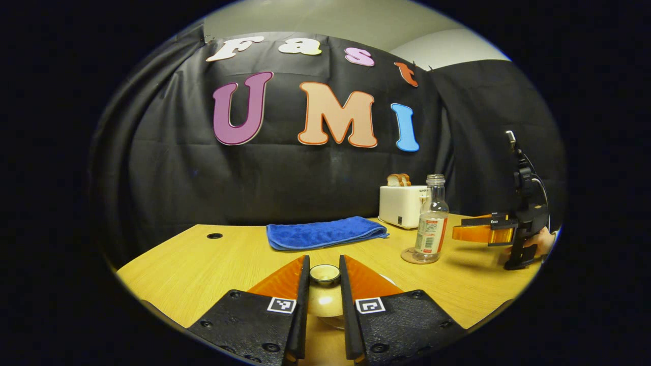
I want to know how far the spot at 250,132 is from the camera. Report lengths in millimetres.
It's about 538 millimetres away.

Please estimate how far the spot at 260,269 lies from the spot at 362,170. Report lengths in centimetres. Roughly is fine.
Estimated: 56 centimetres.

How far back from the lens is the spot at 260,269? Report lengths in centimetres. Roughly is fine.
Estimated at 26 centimetres.

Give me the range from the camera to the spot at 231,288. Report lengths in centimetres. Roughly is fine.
Around 18 centimetres.

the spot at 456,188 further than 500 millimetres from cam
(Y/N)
Y

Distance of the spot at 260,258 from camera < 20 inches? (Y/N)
Y

